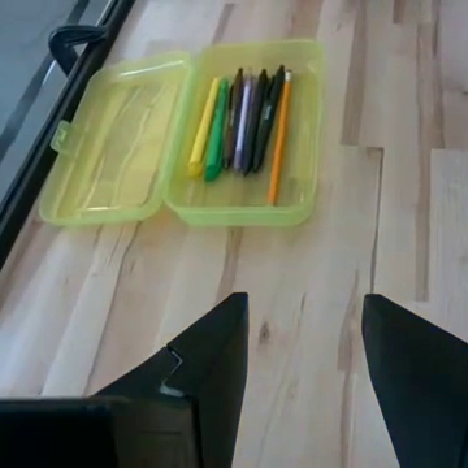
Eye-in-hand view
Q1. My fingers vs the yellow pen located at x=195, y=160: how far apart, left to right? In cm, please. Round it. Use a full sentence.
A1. Taken left-right from the claw, the yellow pen located at x=195, y=160 is located 8 cm to the left.

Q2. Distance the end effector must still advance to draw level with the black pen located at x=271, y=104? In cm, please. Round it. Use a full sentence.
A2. The gripper's remaining advance to be level with the black pen located at x=271, y=104 is 37 cm.

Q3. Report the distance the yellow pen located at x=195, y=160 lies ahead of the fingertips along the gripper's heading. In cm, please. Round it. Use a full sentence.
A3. Counting only the direction the gripper points, the yellow pen located at x=195, y=160 is ahead of the jaw tips by 33 cm.

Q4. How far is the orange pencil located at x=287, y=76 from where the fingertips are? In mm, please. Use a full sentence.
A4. Right now, the orange pencil located at x=287, y=76 is 409 mm from the gripper tips.

